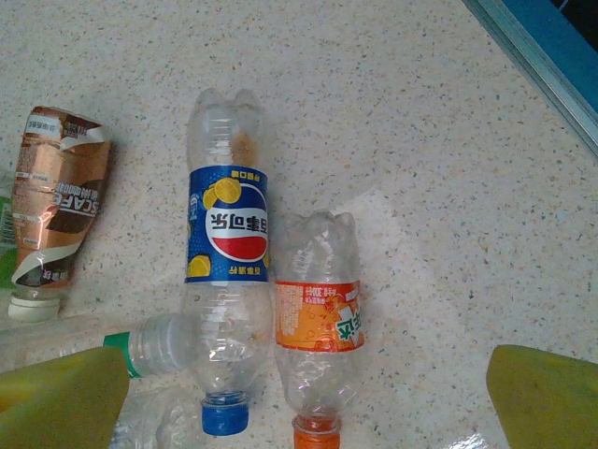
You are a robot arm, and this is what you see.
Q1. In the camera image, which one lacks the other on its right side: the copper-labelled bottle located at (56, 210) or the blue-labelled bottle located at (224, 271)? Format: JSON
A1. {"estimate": "the blue-labelled bottle"}

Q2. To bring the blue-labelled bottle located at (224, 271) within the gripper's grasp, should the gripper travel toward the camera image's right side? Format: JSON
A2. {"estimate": "no"}

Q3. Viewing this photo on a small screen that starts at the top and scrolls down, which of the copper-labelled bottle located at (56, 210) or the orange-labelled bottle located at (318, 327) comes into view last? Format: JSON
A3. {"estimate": "the orange-labelled bottle"}

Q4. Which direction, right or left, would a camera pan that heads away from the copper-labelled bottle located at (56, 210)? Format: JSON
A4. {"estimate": "right"}

